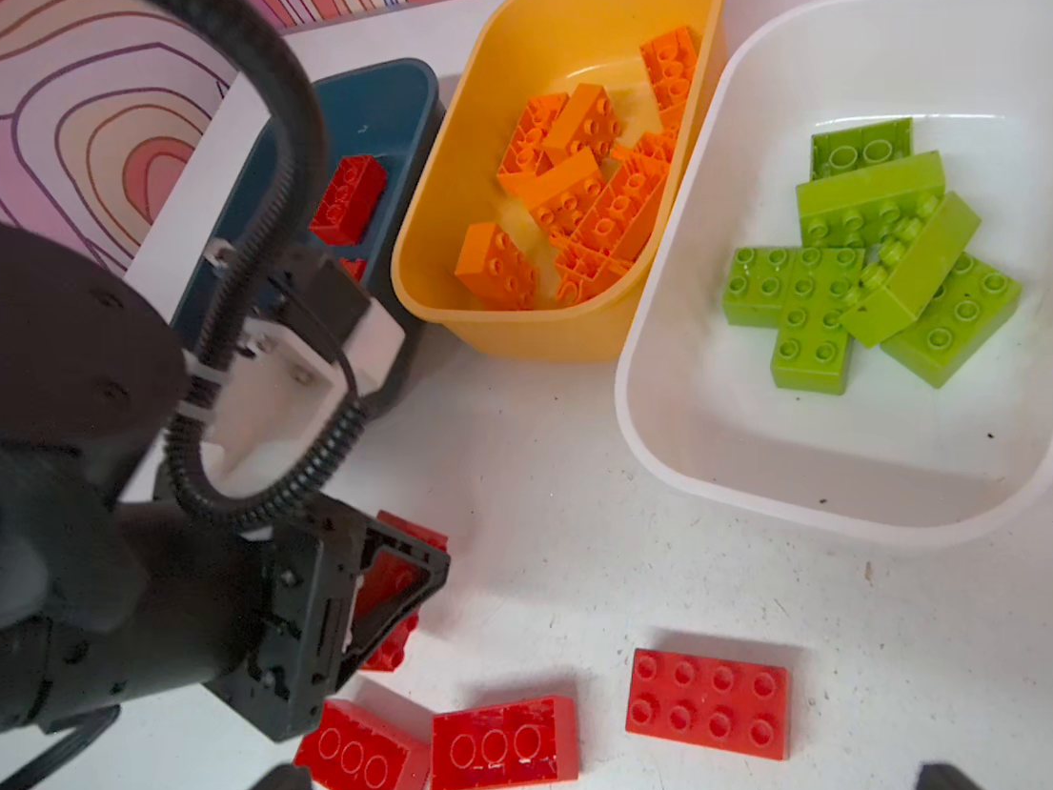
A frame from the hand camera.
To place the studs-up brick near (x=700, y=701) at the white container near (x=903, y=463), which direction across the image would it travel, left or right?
Right.

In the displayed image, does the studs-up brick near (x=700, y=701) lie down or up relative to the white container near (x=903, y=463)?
Down.

